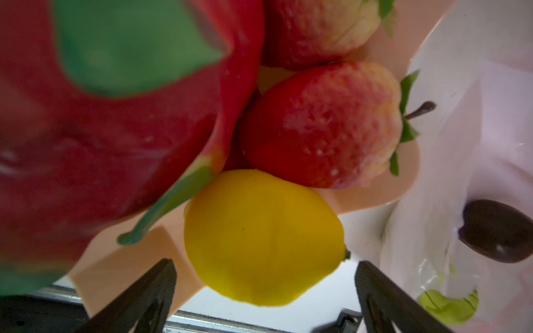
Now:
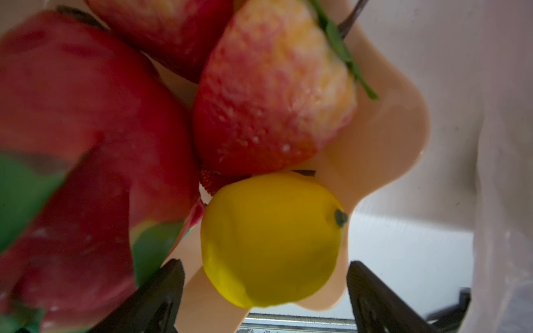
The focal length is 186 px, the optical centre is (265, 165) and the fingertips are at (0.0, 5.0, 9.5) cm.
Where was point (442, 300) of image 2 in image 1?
[325, 317]
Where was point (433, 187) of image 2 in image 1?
[360, 226]
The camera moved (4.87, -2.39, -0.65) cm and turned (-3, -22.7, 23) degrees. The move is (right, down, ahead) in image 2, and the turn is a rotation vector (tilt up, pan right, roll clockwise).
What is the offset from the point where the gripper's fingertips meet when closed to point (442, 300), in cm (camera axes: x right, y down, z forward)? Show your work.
In image 1: (325, 317)
Lens distortion: small, but non-square pixels can throw off triangulation
Depth: about 20.8 cm
Right of the camera: about 19.9 cm
Down from the camera: about 14.2 cm
Offset = (right, down, depth) - fingertips = (19.9, 14.2, 20.8) - (0.0, 5.0, 9.5) = (19.9, 9.2, 11.3) cm
Between the fingers? no
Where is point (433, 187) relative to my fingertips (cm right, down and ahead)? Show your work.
In image 1: (360, 226)
Lens distortion: small
Corrected for the turn = (360, 226) rotated by (3, 22.7, -23) degrees = (505, 161)
Disparity in x = 505 - 433 = 72 px
Pixels from centre = 505 - 265 = 240 px
Depth = (focal length * move right - pixels from centre * move ahead) / disparity = (186 * 4.87 - 240 * (-0.65)) / 72 = (905.82 - (-156)) / 72 = 1061.82 / 72 = 14.7 cm
Right of the camera = (x - centre x) * depth / focal length = (433 - 265) * 14.7 / 186 = 13.3 cm
Down from the camera = (y - centre y) * depth / focal length = (187 - 165) * 14.7 / 186 = 1.7 cm
Offset = (right, down, depth) - fingertips = (13.3, 1.7, 14.7) - (0.0, 5.0, 9.5) = (13.3, -3.3, 5.2) cm
Between the fingers? no
